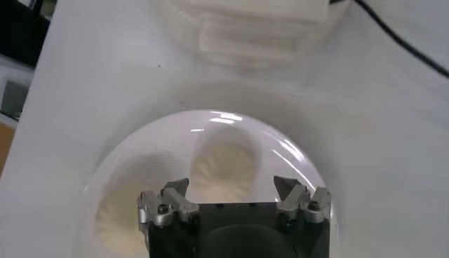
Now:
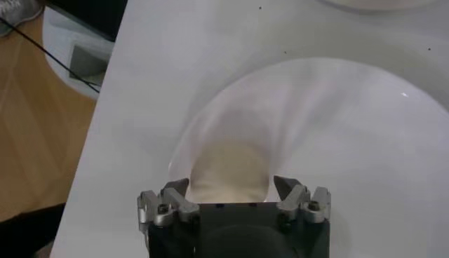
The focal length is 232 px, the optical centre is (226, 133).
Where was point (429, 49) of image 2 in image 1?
[292, 96]
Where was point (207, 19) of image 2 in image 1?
[113, 76]
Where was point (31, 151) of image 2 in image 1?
out of view
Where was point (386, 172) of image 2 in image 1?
[265, 196]
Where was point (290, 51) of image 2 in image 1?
[185, 101]
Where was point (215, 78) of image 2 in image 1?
[122, 127]
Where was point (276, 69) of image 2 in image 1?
[168, 120]
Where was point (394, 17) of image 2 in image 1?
[265, 71]
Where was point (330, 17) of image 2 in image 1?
[217, 72]
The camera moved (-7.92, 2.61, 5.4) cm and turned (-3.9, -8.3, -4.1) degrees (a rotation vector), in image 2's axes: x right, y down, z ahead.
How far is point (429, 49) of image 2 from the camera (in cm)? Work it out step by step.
In image 1: (292, 96)
Lens distortion: small
Corrected for the turn = (292, 96) rotated by (3.9, 8.3, 4.1) degrees = (335, 83)
Shift in x = 335 − 429 = -94 px
Pixels from centre = 335 − 226 = 109 px
Depth = (focal length × move right − pixels from centre × move ahead) / shift = (232 × (-7.92) − 109 × 5.4) / (-94) = (-1837.44 − 588.6) / (-94) = -2426.04 / (-94) = 25.8 cm
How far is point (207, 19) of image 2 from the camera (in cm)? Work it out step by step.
In image 1: (113, 76)
Lens distortion: small
Corrected for the turn = (113, 76) rotated by (3.9, 8.3, 4.1) degrees = (155, 56)
Shift in x = 155 − 207 = -52 px
Pixels from centre = 155 − 226 = -71 px
Depth = (focal length × move right − pixels from centre × move ahead) / shift = (232 × (-7.92) − (-71) × 5.4) / (-52) = (-1837.44 − (-383.4)) / (-52) = -1454.04 / (-52) = 28.0 cm
